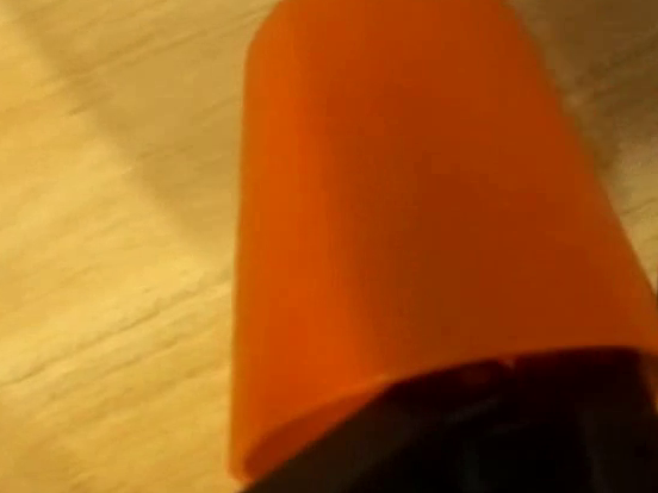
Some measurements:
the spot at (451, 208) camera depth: 130 millimetres.
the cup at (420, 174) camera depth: 135 millimetres.
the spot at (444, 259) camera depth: 124 millimetres.
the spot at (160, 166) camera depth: 221 millimetres.
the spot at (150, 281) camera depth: 238 millimetres.
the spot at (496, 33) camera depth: 168 millimetres.
